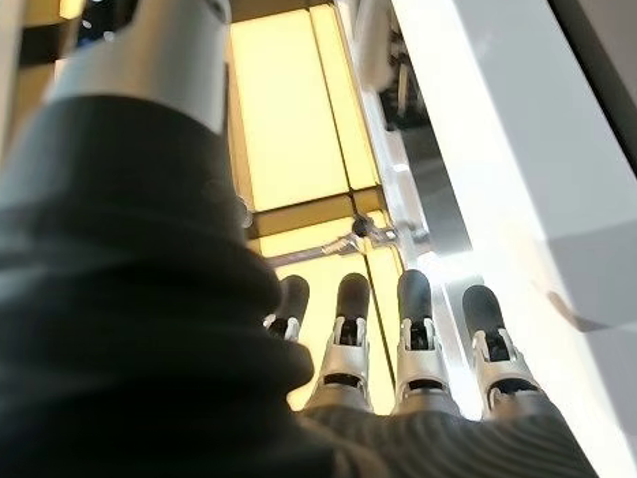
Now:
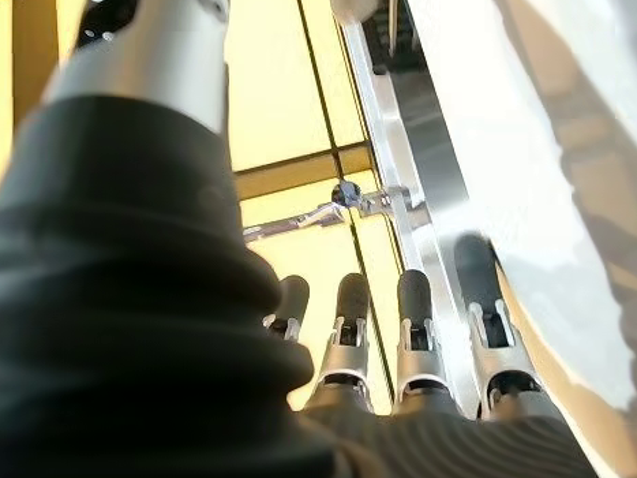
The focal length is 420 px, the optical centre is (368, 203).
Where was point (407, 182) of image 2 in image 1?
[413, 217]
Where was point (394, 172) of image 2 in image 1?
[402, 209]
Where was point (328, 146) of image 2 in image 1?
[345, 190]
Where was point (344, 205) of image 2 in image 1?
[359, 235]
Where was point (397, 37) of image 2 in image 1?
[406, 102]
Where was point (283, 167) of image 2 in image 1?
[305, 207]
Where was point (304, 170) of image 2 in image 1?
[323, 209]
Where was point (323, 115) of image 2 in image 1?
[342, 164]
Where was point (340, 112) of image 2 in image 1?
[356, 162]
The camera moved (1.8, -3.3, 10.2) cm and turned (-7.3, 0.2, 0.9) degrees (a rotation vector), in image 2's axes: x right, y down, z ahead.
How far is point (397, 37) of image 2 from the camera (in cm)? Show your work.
In image 1: (406, 102)
Lens distortion: small
Without the rotation = (406, 102) rotated by (7.3, -0.2, -0.9) degrees = (404, 43)
Disparity in x = 404 − 397 = 7 px, too small to triangulate
Depth by eye ≈ 56.4 cm
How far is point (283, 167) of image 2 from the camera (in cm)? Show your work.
In image 1: (305, 207)
Lens distortion: small
Without the rotation = (305, 207) rotated by (7.3, -0.2, -0.9) degrees = (303, 154)
Disparity in x = 303 − 283 = 20 px
Pixels from centre = 303 − 368 = -65 px
Depth = (focal length × move right − pixels from centre × move ahead) / disparity = (420 × 1.8 − (-65) × 10.2) / 20 = (756 − (-663)) / 20 = 1419 / 20 = 71.0 cm
